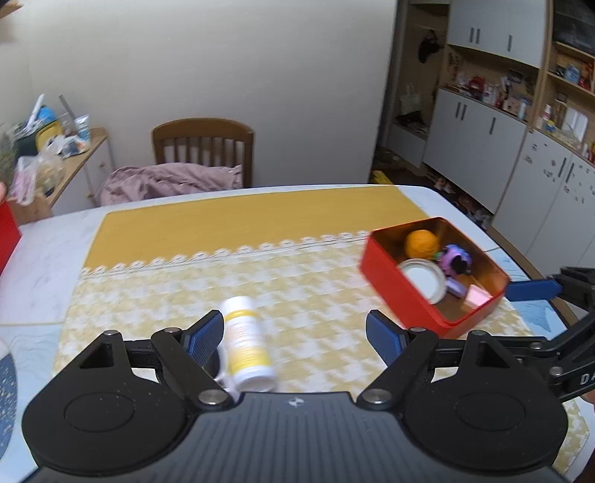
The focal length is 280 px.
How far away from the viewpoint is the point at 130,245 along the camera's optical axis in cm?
41.6

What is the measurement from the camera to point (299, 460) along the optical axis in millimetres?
38

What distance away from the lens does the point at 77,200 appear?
0.63 meters

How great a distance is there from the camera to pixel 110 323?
0.970 feet

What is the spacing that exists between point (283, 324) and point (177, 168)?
0.82 meters

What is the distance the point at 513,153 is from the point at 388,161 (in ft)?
4.43

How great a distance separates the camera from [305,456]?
39mm

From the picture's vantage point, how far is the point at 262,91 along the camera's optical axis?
1047 millimetres

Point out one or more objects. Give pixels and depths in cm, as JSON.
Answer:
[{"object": "white-and-yellow bottle", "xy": [246, 344], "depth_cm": 25.1}]

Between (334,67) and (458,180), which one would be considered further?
(458,180)

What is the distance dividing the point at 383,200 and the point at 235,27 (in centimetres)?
89.4

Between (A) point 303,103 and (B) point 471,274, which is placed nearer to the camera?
(B) point 471,274

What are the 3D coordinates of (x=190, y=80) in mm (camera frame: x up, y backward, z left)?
(639, -917, 422)

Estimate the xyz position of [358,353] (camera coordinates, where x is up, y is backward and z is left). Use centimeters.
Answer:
(-13.2, -30.5, -7.2)

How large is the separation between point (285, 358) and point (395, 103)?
3.16 m

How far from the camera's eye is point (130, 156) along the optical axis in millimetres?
1007

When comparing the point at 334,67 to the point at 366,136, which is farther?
the point at 366,136

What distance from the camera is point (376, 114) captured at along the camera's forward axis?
1.27 metres
